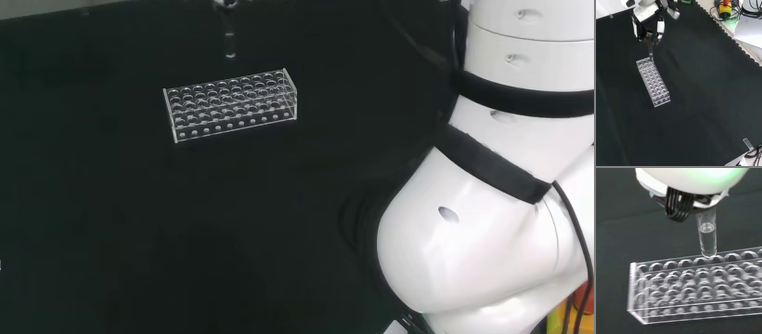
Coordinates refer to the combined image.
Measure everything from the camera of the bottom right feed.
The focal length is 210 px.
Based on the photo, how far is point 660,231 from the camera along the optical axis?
18.29 inches

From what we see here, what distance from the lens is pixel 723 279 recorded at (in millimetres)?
375

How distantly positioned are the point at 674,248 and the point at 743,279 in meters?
0.148

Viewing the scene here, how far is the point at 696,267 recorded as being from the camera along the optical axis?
0.394 m

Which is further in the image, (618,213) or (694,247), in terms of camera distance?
(618,213)

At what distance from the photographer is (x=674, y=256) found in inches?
16.65

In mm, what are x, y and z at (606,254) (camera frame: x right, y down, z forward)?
(-156, 8, 456)

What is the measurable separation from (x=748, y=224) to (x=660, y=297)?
8.98 inches

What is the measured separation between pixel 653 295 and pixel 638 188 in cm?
30.8

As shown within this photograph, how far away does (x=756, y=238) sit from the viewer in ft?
1.354

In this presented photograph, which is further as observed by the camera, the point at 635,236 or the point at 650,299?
the point at 635,236

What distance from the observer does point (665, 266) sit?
398mm

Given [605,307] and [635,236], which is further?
[635,236]

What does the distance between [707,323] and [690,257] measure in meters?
0.125

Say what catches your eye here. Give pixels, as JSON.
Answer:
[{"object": "upright glass test tube", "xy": [707, 235]}]

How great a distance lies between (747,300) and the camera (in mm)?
346

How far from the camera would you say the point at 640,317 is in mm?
331

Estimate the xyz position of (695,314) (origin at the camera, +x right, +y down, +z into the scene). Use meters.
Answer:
(0.027, 0.106, 0.352)
